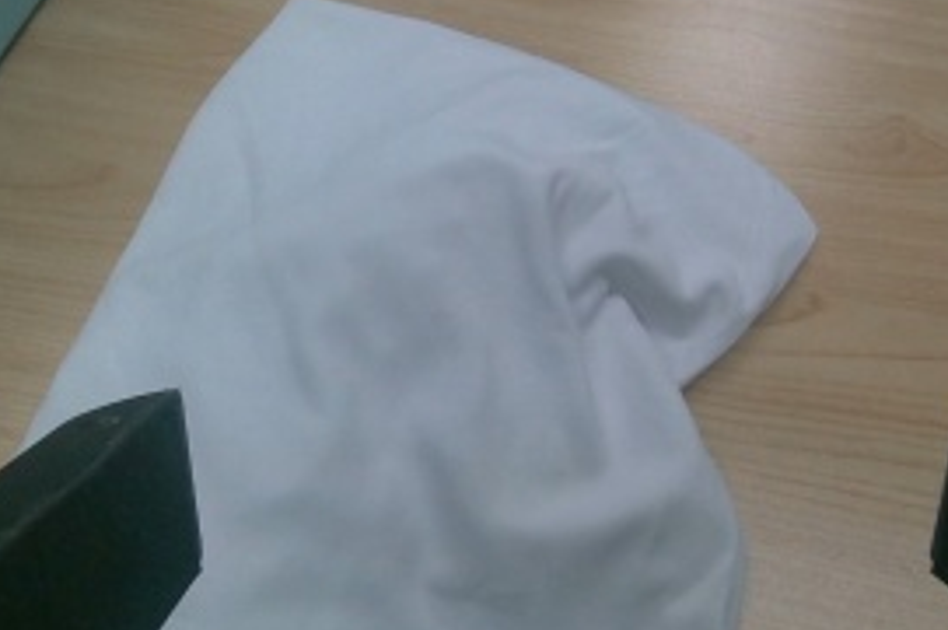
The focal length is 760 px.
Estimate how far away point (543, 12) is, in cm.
26.4
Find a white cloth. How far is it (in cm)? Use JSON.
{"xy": [456, 250], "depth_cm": 17.6}
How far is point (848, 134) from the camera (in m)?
0.238
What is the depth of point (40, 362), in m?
0.196
